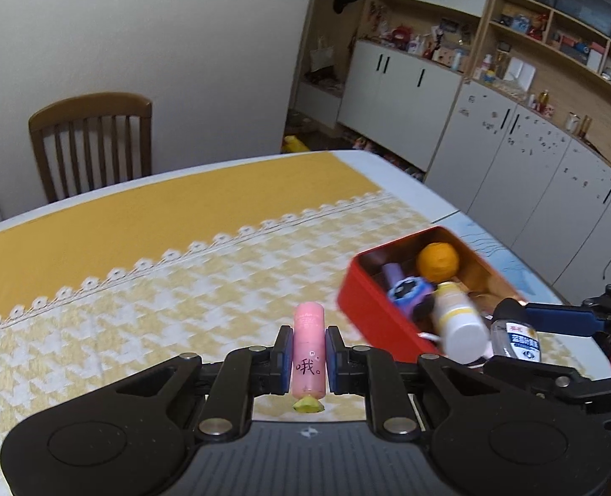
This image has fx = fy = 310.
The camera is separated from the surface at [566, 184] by 138.2 cm.
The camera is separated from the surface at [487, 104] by 163.7 cm.
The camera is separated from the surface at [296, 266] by 38.3 cm.
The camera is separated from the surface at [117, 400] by 6.3 cm.
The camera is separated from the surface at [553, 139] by 136.8 cm.
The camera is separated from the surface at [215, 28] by 90.5 cm.
